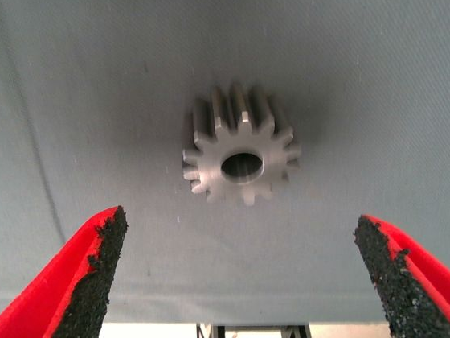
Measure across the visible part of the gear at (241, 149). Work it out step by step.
True span ≈ 4.0 cm
Edge pixels: (231, 192), (258, 88)
Span in the image = √((258 − 231)² + (192 − 88)²) = 107 px
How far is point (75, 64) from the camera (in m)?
0.106
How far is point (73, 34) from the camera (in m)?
0.099
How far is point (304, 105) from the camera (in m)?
0.123
